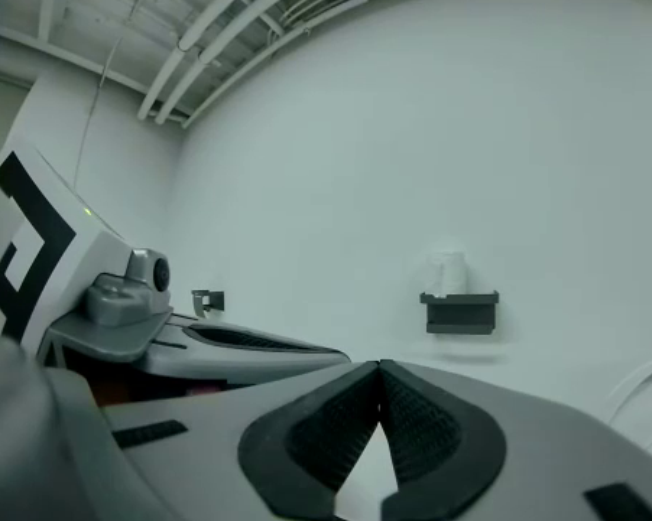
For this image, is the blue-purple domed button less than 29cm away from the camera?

Not found.

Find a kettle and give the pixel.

Not in frame.

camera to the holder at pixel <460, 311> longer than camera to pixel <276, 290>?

No.

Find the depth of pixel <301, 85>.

Approx. 95.0cm.

